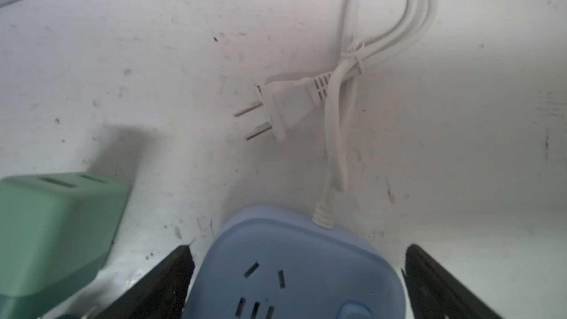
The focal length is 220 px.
Prompt: Where does the green charger block at [52, 226] sit relative to the end effector, in its frame, along all three axes? Round it.
Response: Head 9 cm to the left, 2 cm up and 0 cm back.

